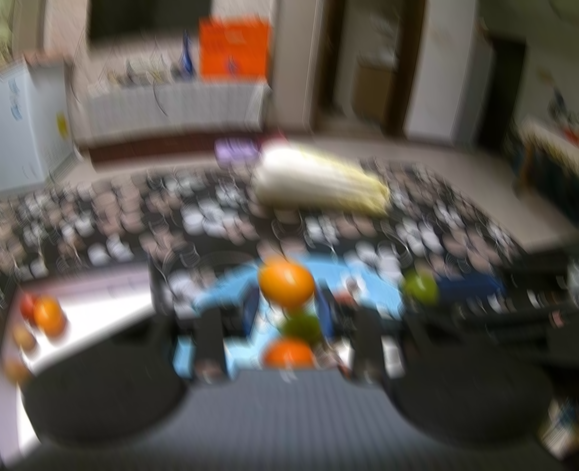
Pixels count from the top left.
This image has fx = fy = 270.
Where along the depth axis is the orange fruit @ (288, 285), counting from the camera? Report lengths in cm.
about 15.1 centimeters
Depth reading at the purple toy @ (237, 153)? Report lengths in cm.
about 158.7 centimeters
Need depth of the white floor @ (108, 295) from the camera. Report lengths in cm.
about 22.7 centimeters
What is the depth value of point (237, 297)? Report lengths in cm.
about 22.8 centimeters
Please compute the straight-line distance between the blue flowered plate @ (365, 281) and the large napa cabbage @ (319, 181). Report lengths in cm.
about 16.2 centimeters
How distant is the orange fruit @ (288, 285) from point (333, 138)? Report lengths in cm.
about 233.7 centimeters
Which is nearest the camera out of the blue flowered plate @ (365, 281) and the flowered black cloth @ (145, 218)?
the blue flowered plate
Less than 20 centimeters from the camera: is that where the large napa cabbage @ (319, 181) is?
no
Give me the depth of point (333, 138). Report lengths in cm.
about 230.4 centimeters
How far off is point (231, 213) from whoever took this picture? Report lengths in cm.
about 37.5 centimeters
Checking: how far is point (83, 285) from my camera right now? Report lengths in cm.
about 21.0 centimeters
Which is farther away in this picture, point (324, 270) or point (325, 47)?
point (325, 47)
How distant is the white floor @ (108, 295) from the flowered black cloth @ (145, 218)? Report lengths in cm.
about 14.6 centimeters
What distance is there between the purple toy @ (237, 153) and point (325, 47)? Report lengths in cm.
about 115.3 centimeters
